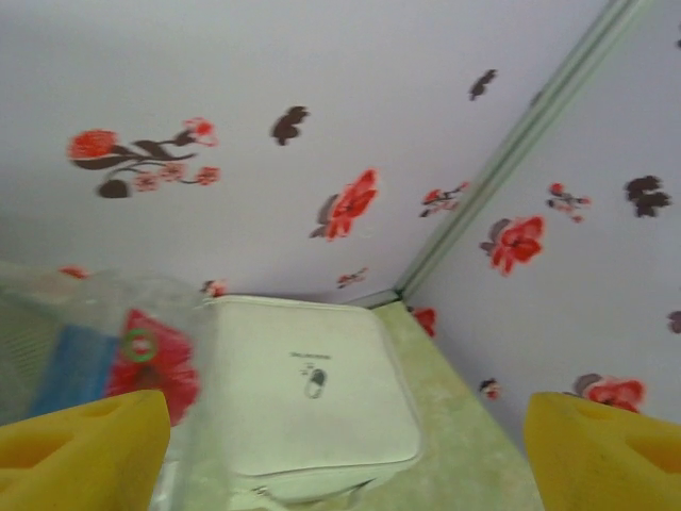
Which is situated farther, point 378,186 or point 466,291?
point 466,291

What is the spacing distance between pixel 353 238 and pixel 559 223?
0.32 meters

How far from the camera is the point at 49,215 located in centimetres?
31.5

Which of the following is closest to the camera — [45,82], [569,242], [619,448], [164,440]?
[619,448]

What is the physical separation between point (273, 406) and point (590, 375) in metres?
0.50

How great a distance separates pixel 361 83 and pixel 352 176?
0.400 ft

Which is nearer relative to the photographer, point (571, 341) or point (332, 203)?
point (332, 203)

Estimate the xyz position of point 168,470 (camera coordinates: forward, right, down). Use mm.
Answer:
(181, -75, 94)

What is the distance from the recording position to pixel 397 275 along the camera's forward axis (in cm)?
81.6

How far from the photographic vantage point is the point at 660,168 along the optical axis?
54.5cm

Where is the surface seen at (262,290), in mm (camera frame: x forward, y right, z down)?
(569, -106, 48)

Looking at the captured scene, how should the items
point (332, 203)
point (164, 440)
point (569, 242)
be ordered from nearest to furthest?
point (164, 440)
point (332, 203)
point (569, 242)

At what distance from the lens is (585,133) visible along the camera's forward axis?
23.64 inches

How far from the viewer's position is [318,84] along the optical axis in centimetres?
37.4

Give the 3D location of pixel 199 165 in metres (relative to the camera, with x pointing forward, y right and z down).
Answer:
(0.362, -0.123, -0.078)

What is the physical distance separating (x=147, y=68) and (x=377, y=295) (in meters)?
0.60

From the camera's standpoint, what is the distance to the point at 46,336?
0.22 m

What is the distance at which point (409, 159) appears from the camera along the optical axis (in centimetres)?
54.2

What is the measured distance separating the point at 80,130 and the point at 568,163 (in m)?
0.62

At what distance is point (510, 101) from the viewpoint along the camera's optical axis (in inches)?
22.99

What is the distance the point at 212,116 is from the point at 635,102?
0.55 meters

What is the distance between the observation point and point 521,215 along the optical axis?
0.68 m

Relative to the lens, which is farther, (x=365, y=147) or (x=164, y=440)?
(x=365, y=147)
